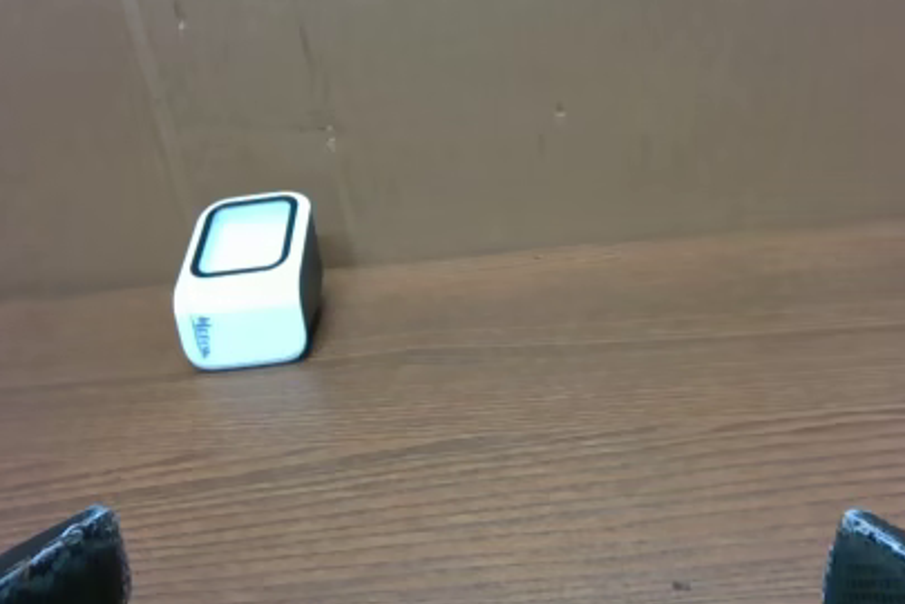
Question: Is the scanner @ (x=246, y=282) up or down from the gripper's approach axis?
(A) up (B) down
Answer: B

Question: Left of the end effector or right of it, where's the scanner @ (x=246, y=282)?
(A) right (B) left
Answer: B

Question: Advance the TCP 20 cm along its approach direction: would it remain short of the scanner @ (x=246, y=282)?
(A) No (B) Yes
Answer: B

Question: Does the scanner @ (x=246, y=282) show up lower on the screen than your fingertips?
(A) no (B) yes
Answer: A

